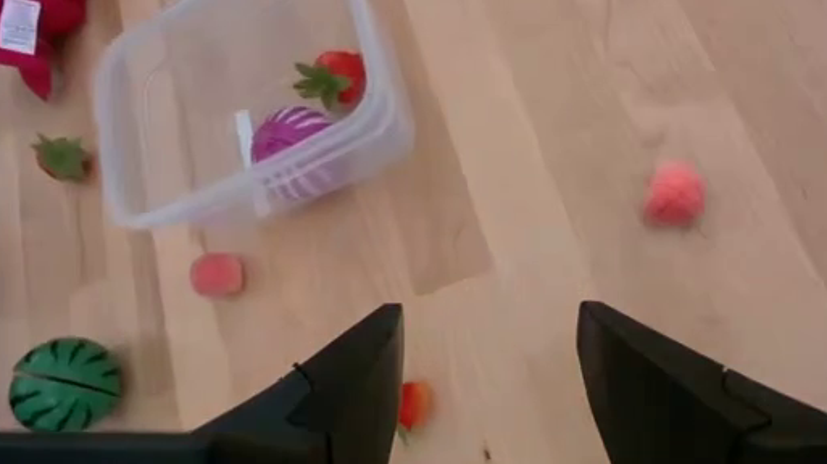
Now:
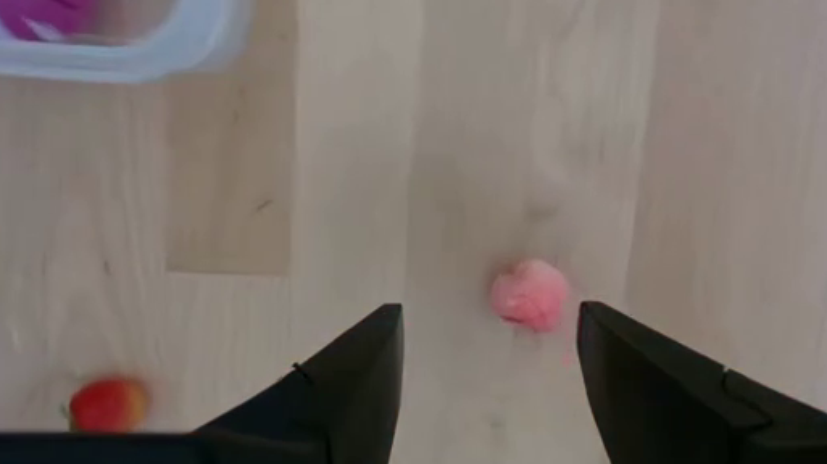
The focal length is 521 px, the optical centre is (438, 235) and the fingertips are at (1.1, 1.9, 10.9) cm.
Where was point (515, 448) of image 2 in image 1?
[739, 336]
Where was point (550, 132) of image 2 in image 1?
[631, 87]
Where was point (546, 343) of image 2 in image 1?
[713, 229]
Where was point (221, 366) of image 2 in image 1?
[470, 351]
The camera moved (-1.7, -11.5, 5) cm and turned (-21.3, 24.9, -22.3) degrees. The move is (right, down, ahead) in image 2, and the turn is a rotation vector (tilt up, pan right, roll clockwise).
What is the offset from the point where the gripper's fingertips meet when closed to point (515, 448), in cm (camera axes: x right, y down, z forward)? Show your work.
In image 1: (739, 336)
Lens distortion: small
With the camera's turn undone = (739, 336) rotated by (21.3, -24.9, 22.3) degrees = (468, 193)
Shift in y = 193 - 448 = -255 px
Pixels from centre = 193 - 235 = -42 px
Depth = (focal length · move down - pixels from centre · move ahead) / shift = (521 · (-11.5) - (-42) · 5) / (-255) = (-5991.5 - (-210)) / (-255) = -5781.5 / (-255) = 22.7 cm
Right of the camera = (x - centre x) · depth / focal length = (515 - 438) · 22.7 / 521 = 3.4 cm
Down from the camera = (y - centre y) · depth / focal length = (448 - 235) · 22.7 / 521 = 9.3 cm
Offset = (right, down, depth) - fingertips = (3.4, 9.3, 22.7) - (1.1, 1.9, 10.9) = (2.3, 7.4, 11.8) cm
Is that point where the fingertips would close? no
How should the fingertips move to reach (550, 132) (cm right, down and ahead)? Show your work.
In image 1: (631, 87)
Lens distortion: small
With the camera's turn undone = (631, 87) rotated by (21.3, -24.9, 22.3) degrees = (495, -77)
Shift in y = -77 - 132 = -209 px
Pixels from centre = -77 - 235 = -312 px
Depth = (focal length · move down - pixels from centre · move ahead) / shift = (521 · (-11.5) - (-312) · 5) / (-209) = (-5991.5 - (-1560)) / (-209) = -4431.5 / (-209) = 21.2 cm
Right of the camera = (x - centre x) · depth / focal length = (550 - 438) · 21.2 / 521 = 4.6 cm
Down from the camera = (y - centre y) · depth / focal length = (132 - 235) · 21.2 / 521 = -4.2 cm
Offset = (right, down, depth) - fingertips = (4.6, -4.2, 21.2) - (1.1, 1.9, 10.9) = (3.5, -6.1, 10.3) cm
Is that point where the fingertips would close? no
